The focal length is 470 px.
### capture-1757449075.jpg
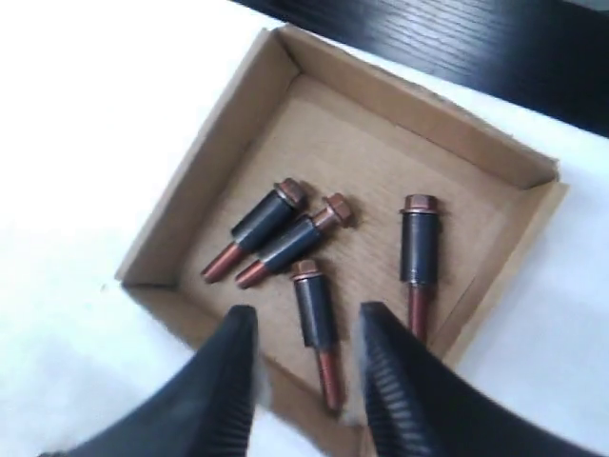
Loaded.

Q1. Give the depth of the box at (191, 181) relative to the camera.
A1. Approximately 0.246 m.

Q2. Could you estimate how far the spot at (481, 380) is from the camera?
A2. Approximately 0.229 m.

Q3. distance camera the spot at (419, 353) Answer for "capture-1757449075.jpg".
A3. Approximately 0.090 m.

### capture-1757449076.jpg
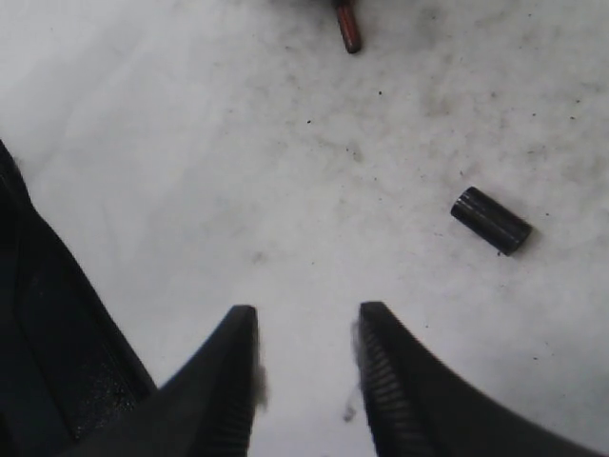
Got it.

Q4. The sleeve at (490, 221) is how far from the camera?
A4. Approximately 0.222 m.

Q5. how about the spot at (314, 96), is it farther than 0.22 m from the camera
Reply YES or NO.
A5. YES.

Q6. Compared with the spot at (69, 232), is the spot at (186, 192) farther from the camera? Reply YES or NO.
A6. NO.

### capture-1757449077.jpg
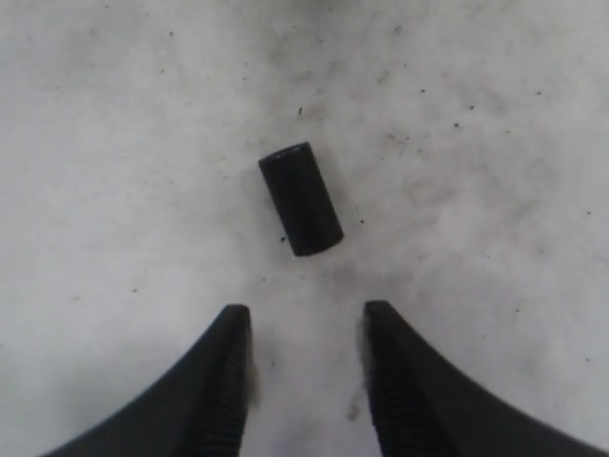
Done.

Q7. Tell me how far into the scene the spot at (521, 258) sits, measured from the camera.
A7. Approximately 0.174 m.

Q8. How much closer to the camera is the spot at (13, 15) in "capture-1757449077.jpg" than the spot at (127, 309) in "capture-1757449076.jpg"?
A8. 0.200 m.

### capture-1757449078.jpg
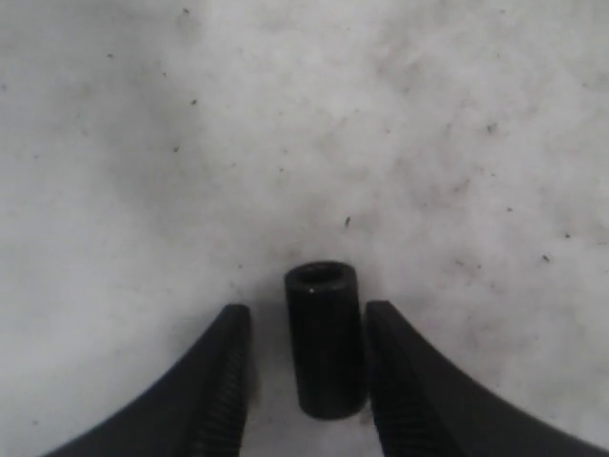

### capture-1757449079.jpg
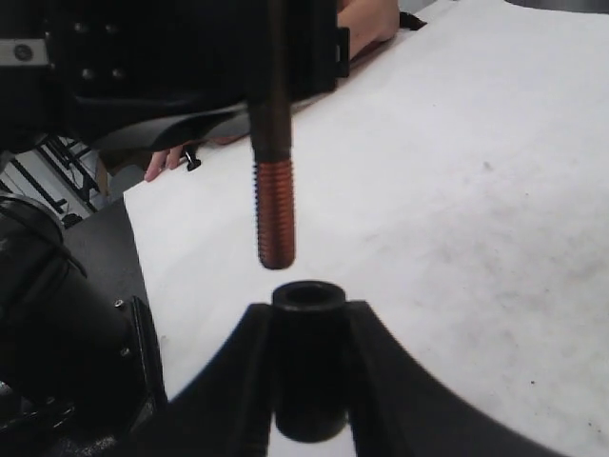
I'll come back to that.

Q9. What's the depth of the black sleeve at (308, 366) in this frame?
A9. Approximately 0.105 m.

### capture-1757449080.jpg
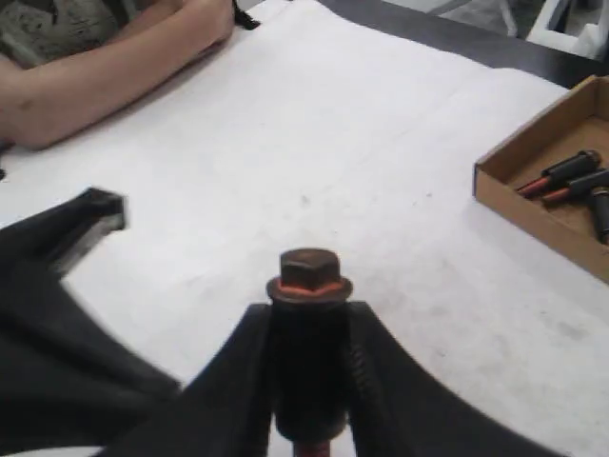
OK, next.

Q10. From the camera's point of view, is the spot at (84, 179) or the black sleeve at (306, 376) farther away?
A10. The spot at (84, 179).

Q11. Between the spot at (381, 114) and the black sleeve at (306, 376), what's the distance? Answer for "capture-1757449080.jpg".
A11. Approximately 0.433 m.

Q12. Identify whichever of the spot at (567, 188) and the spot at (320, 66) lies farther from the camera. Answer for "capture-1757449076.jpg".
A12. The spot at (320, 66).

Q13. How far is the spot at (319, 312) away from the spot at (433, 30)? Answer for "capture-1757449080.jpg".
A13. Approximately 0.574 m.

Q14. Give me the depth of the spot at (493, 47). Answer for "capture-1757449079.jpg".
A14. Approximately 0.580 m.

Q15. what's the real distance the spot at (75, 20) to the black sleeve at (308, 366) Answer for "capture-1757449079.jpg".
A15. Approximately 0.107 m.

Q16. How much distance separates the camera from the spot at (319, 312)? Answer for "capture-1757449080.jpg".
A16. Approximately 0.102 m.

